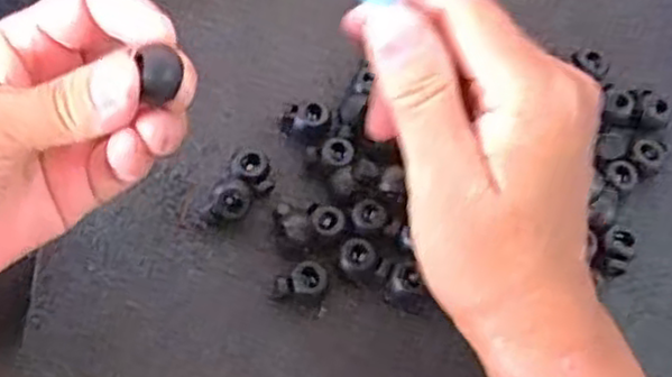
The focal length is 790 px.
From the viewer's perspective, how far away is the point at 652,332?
1.155ft

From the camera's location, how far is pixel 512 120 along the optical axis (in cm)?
25.1

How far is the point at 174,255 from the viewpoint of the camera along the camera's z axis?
32.5 centimetres

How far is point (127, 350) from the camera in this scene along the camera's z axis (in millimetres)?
302

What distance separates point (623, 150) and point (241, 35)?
7.11 inches

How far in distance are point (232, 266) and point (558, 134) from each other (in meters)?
0.142

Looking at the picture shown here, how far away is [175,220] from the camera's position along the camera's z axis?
33.2 centimetres

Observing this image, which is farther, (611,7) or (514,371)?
(611,7)

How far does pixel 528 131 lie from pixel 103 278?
6.84 inches

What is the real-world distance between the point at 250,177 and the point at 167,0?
0.104 metres

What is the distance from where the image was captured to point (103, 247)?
32.0 centimetres

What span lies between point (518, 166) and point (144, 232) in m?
0.158

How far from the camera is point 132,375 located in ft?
0.975

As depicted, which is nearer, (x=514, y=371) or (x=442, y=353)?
(x=514, y=371)

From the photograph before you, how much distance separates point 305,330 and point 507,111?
12.6cm

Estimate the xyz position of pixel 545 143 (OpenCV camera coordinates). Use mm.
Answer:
(62, -13, 250)

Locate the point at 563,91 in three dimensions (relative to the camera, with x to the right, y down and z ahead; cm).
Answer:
(6.7, -2.9, 25.2)

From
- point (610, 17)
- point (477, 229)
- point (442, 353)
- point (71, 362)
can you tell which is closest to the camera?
point (477, 229)

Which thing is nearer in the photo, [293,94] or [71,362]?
[71,362]

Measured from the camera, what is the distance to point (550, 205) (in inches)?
10.08

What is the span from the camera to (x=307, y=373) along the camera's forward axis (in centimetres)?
31.8

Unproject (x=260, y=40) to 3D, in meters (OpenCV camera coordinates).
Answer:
(-0.037, -0.070, 0.380)

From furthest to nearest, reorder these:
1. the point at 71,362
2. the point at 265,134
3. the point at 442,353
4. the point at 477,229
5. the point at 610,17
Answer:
the point at 610,17, the point at 265,134, the point at 442,353, the point at 71,362, the point at 477,229
